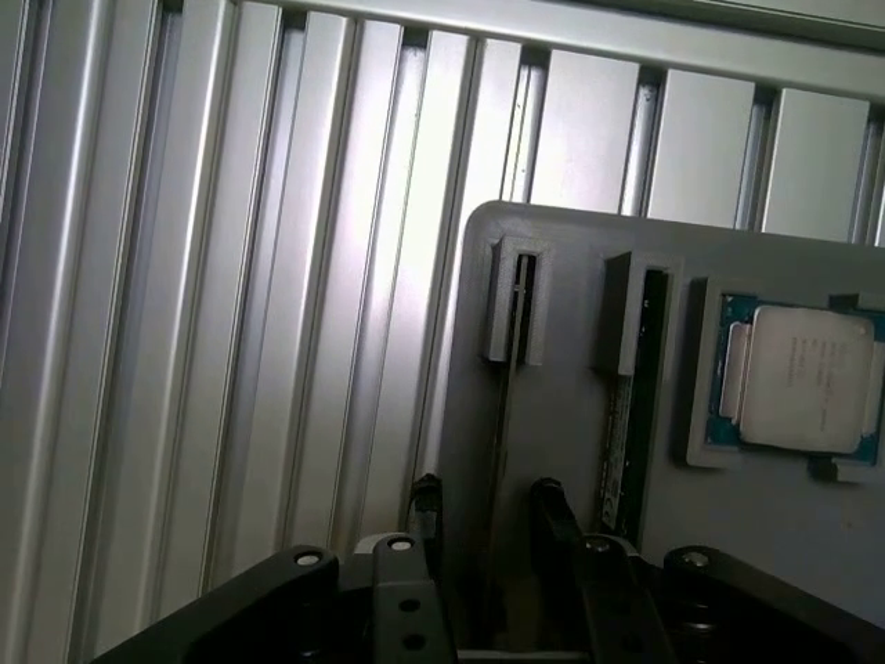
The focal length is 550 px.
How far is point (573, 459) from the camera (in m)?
0.172
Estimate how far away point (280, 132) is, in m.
0.177
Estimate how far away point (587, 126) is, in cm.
17.8
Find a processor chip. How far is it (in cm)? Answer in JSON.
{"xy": [809, 356], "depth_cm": 16.1}
